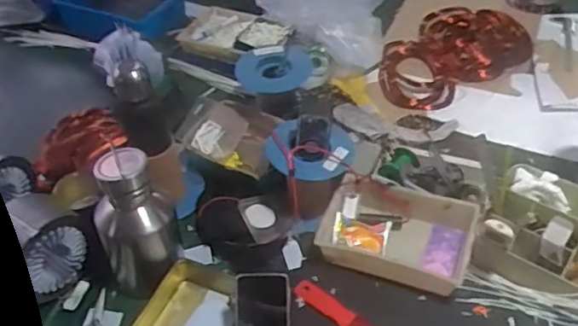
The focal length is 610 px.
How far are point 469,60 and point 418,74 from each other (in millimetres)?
120

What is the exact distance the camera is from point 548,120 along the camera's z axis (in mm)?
1276

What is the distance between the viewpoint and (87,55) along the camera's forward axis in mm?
1556

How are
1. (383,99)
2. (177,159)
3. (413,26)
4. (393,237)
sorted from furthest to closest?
1. (413,26)
2. (383,99)
3. (177,159)
4. (393,237)

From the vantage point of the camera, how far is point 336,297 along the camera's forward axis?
3.337ft

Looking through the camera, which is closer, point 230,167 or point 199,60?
point 230,167

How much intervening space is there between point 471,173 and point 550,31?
65.8cm

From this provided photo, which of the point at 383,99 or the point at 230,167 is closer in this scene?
the point at 230,167

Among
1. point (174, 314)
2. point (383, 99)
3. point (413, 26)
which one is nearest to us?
point (174, 314)

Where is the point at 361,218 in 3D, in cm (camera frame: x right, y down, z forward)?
(13.3, 10.1, 111.7)

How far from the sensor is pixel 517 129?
127.8 cm

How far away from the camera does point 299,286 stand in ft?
3.356

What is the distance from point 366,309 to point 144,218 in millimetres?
391

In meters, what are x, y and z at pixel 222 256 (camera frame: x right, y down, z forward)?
(-0.117, 0.166, 1.075)

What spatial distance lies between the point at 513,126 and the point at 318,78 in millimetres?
432

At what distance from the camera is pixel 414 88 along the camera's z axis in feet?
4.547

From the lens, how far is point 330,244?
1.018 metres

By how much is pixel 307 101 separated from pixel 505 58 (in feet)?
1.713

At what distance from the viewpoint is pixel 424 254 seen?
105.8 centimetres

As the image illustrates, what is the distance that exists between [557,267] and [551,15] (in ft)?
2.823

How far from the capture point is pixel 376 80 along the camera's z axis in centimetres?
140.1

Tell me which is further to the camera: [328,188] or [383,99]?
[383,99]

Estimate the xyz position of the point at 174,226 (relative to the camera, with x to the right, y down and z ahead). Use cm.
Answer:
(-19.1, 10.6, 101.1)
